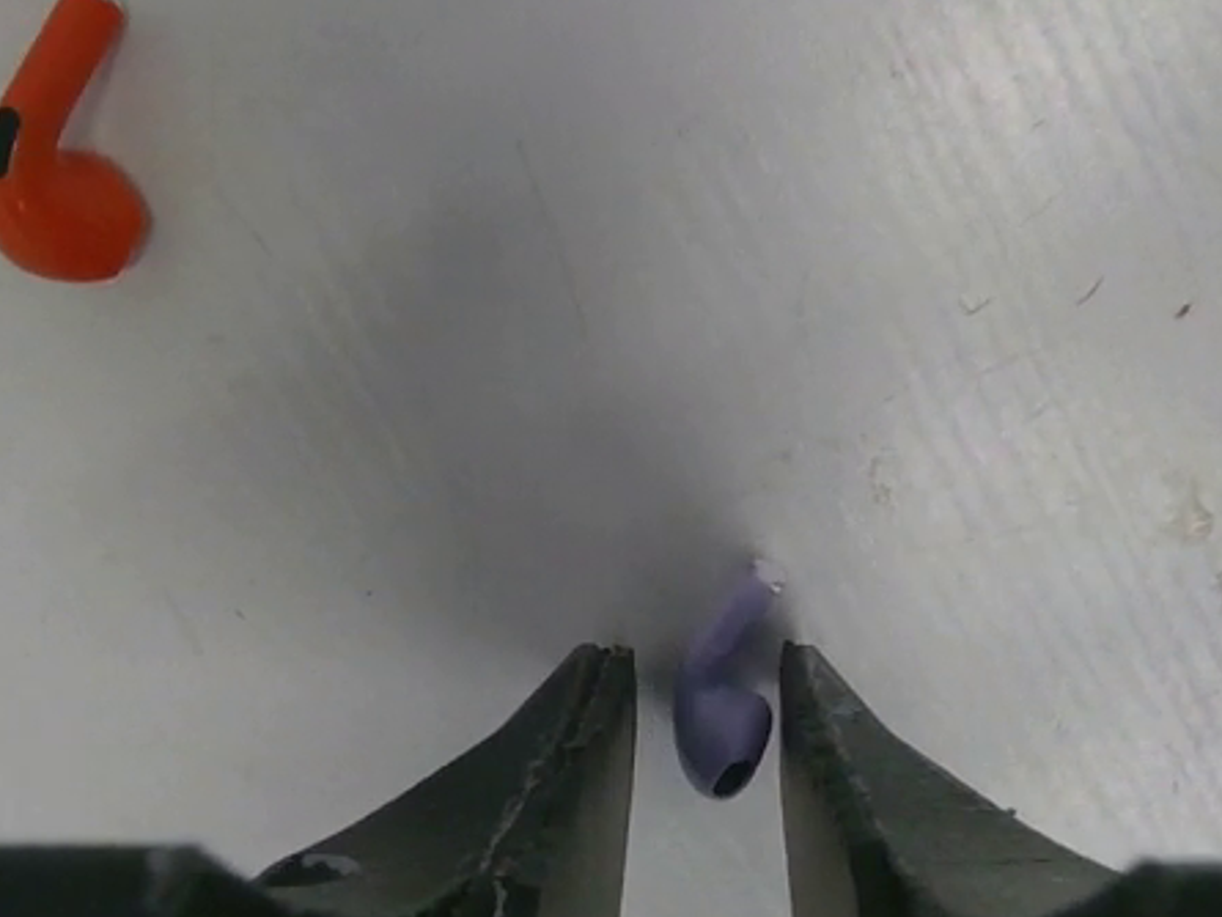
In reality, the lavender earbud @ column 726, row 698 is 1.2 cm wide.
The overall length of the lavender earbud @ column 726, row 698 works out to 2.9 cm.
In the comparison between the red earbud @ column 45, row 138 and the lavender earbud @ column 726, row 698, the closer to the camera is the red earbud.
As the crow flies, the lavender earbud @ column 726, row 698 to the red earbud @ column 45, row 138 is 10.6 cm.
